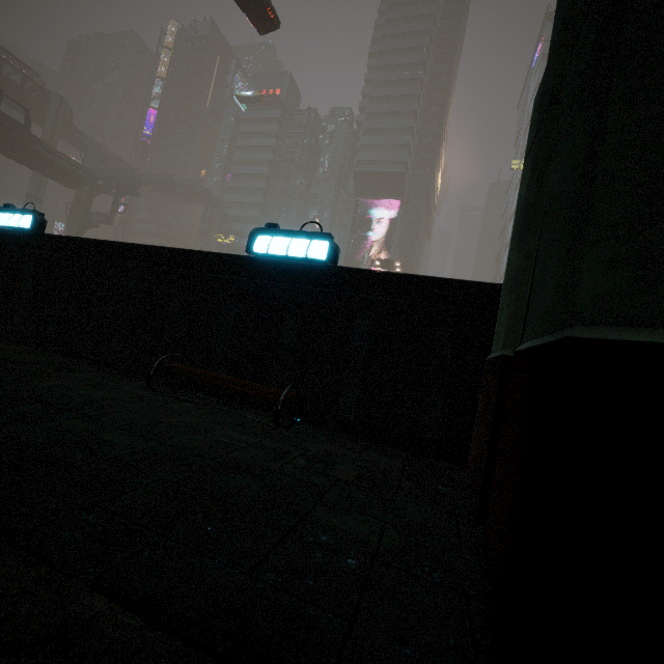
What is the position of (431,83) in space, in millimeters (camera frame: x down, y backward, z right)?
(-46964, -62750, 18727)

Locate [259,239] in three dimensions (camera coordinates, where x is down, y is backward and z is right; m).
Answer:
(-1.28, -4.59, -1.00)

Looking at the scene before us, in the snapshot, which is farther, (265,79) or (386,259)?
(265,79)

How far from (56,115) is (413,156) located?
60024mm

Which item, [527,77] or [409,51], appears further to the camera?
[527,77]

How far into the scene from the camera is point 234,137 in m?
72.9

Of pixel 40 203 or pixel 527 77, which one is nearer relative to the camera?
pixel 40 203

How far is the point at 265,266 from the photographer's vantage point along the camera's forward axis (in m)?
4.54

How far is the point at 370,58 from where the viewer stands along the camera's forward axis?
67.2 meters

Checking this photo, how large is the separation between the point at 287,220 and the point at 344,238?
40.6 ft

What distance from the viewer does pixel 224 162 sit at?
7131 cm

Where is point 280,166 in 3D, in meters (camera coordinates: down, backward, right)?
(-33.18, -66.56, -10.30)

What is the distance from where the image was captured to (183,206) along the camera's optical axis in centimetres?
7975

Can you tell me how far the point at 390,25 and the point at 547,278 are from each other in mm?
81187

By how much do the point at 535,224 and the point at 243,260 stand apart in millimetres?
3569

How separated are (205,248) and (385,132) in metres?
41.7

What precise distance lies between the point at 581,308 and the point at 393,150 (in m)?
64.9

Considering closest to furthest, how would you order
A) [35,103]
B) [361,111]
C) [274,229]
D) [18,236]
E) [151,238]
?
1. [274,229]
2. [18,236]
3. [35,103]
4. [361,111]
5. [151,238]

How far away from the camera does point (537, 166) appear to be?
7.63ft

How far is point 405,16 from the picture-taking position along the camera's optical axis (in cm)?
5934

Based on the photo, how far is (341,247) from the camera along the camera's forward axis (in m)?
64.2

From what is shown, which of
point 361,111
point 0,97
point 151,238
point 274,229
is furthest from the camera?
point 151,238

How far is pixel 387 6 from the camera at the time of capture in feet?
221
